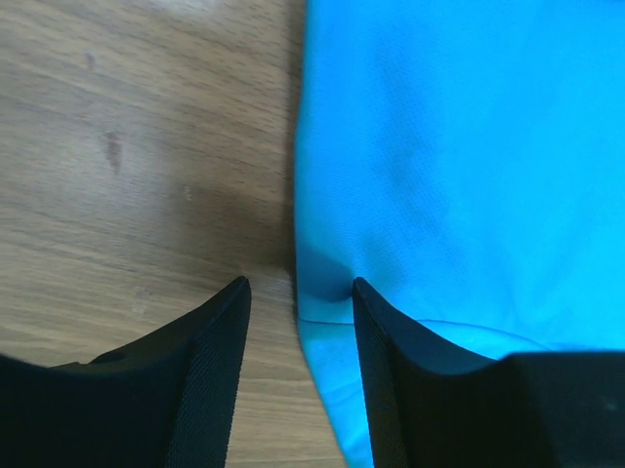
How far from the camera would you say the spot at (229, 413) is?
11.5 centimeters
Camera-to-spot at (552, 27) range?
12.9 centimeters
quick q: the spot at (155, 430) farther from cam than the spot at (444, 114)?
No
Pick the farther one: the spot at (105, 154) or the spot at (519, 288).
The spot at (519, 288)
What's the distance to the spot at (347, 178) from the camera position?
13.9 centimeters
